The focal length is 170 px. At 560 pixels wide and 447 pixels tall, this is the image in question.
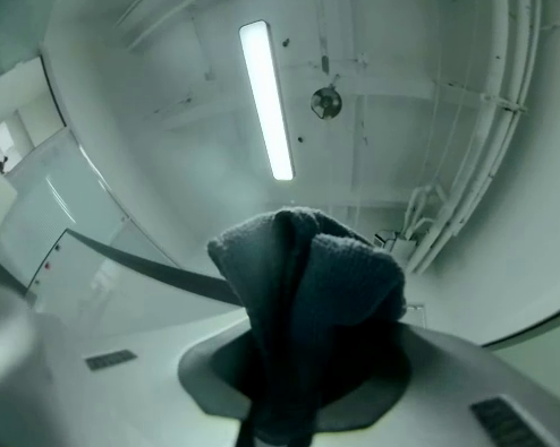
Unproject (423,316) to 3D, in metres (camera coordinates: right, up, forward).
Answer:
(1.648, -1.101, 1.465)

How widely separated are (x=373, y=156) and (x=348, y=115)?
588mm

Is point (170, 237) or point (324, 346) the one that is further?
point (170, 237)

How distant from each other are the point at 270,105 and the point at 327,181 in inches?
58.93

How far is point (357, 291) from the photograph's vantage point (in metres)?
0.07

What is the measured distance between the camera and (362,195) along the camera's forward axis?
227.1cm

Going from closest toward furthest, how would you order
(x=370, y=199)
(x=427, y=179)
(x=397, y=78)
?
(x=397, y=78) < (x=427, y=179) < (x=370, y=199)

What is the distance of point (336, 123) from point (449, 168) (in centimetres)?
140.9

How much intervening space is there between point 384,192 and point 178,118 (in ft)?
10.20

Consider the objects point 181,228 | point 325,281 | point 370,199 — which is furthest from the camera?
point 181,228

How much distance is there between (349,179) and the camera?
2.17 metres

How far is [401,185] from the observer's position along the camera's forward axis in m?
1.95

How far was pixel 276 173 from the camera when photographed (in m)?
1.46

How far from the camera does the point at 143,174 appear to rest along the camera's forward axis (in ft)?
6.57

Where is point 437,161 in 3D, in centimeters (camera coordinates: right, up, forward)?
(180.3, 72.8, 145.8)

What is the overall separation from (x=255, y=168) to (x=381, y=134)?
5.772 feet

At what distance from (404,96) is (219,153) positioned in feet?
8.15

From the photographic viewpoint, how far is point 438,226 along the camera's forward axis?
124.5 centimetres

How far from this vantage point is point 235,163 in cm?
252.5

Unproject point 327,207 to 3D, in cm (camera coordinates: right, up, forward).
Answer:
(74.4, 25.2, 263.5)

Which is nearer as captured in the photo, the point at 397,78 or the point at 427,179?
the point at 397,78

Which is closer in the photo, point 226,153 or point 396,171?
point 396,171

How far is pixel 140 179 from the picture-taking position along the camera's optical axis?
196.1cm
